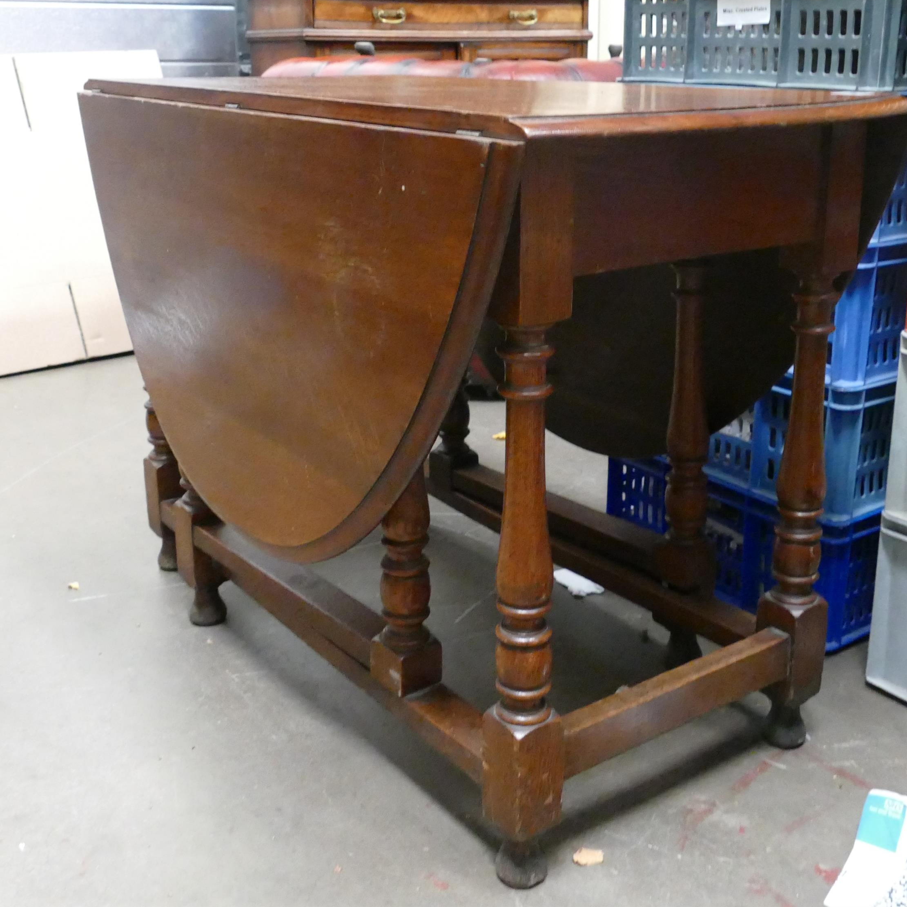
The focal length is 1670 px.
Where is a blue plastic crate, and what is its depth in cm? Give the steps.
Pixel: (756, 545)
Endpoints: (609, 480), (872, 596)
Span in the image = sqrt((872 - 609)**2 + (596 - 480)**2) = 287 px
Physical span ~ 42.0 cm
Distance from the camera = focal length * physical span / span in the image = 1670 * 42.0 / 287 = 244.4 cm
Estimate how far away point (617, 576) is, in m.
2.345
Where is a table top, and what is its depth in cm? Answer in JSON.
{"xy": [521, 101], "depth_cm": 183.4}
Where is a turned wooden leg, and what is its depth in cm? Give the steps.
Pixel: (523, 629)
Endpoints: (523, 887), (527, 327)
Span in the image = sqrt((527 - 523)**2 + (887 - 327)**2) = 560 px
Physical span ~ 61.7 cm
Distance from the camera = focal length * physical span / span in the image = 1670 * 61.7 / 560 = 184.0 cm
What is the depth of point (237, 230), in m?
1.981
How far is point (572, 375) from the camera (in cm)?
248.8
